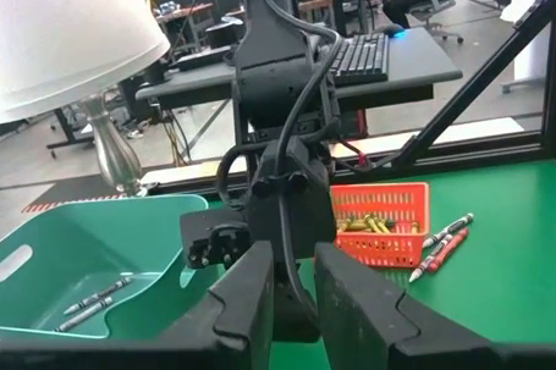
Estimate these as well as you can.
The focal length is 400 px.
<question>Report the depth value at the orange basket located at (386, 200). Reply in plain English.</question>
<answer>The camera is 0.525 metres from the orange basket.</answer>
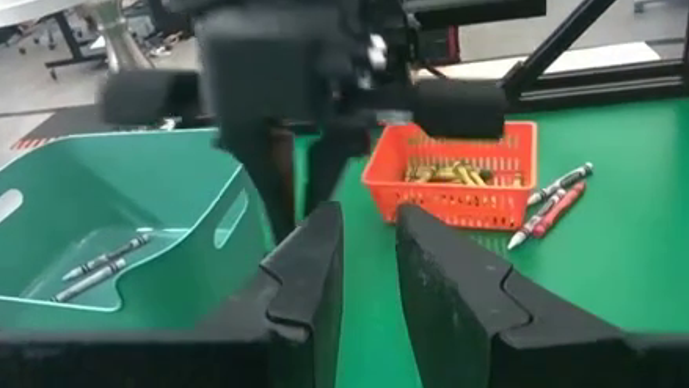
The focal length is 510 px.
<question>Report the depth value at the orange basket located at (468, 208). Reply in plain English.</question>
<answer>The camera is 0.452 metres from the orange basket.</answer>
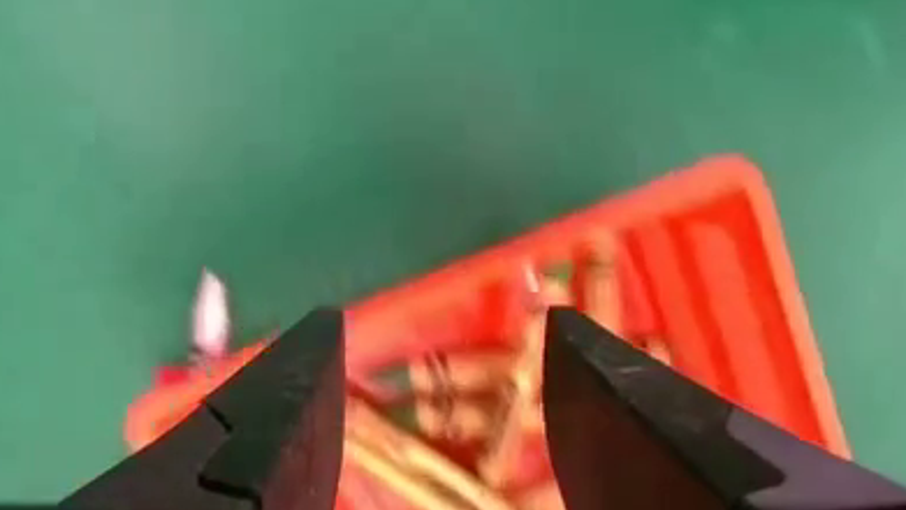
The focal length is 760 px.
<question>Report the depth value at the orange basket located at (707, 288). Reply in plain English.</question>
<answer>The camera is 0.198 metres from the orange basket.</answer>
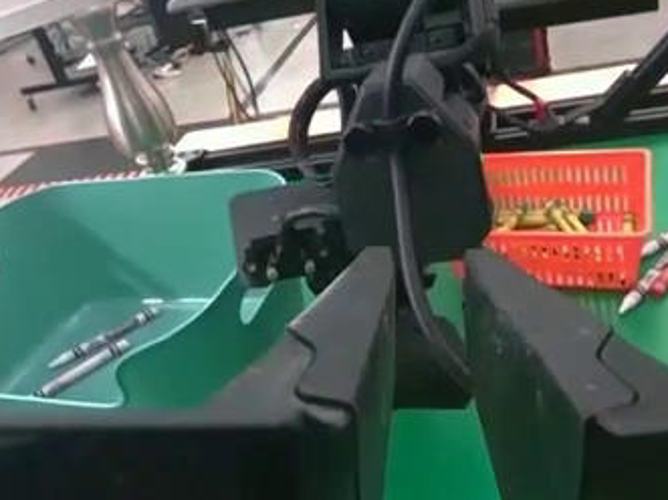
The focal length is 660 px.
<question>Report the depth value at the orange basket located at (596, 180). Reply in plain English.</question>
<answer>The camera is 0.519 metres from the orange basket.</answer>
